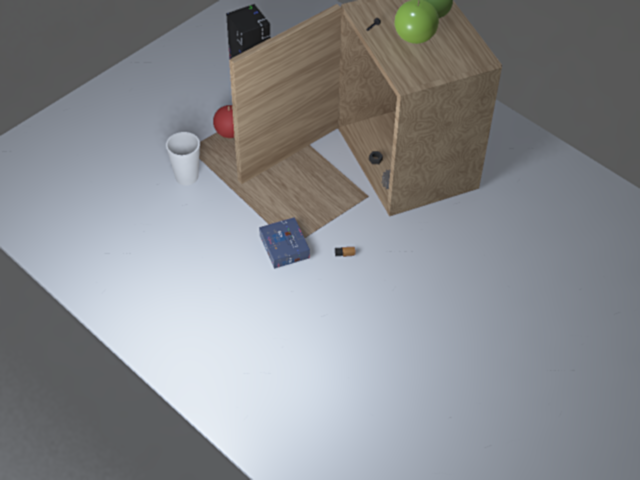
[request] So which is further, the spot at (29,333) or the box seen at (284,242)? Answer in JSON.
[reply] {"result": "spot at (29,333)"}
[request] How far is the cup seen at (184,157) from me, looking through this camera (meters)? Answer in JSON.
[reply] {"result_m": 2.15}
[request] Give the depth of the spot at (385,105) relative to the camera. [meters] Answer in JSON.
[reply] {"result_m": 2.33}
